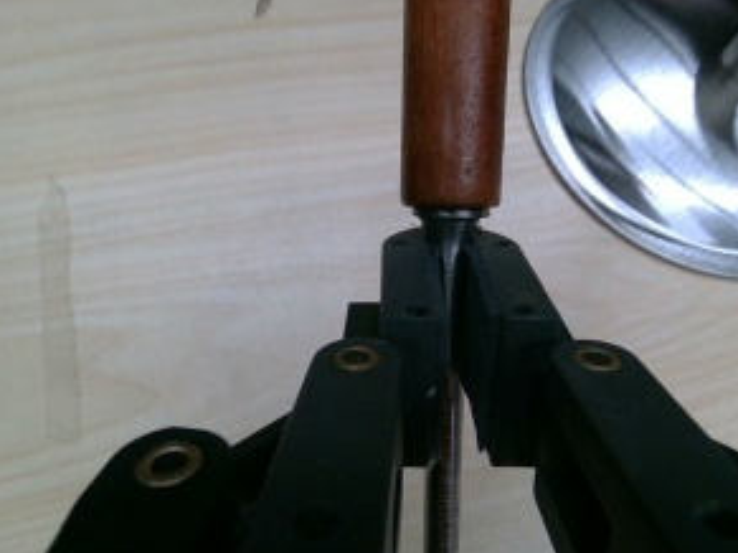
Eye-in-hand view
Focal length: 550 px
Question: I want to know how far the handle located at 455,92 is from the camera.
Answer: 3.6 inches.

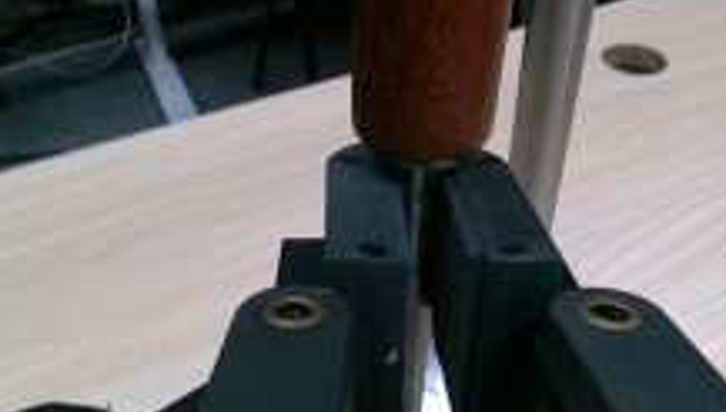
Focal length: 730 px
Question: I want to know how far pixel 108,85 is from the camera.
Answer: 74.1 inches.

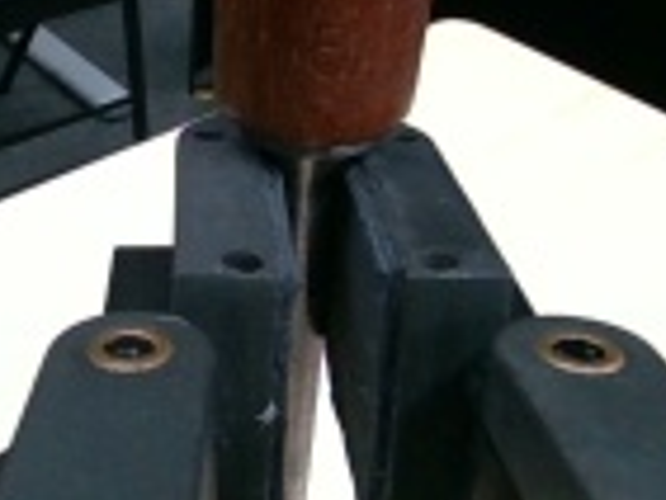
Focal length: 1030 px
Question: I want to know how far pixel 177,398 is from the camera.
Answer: 2.7 inches.

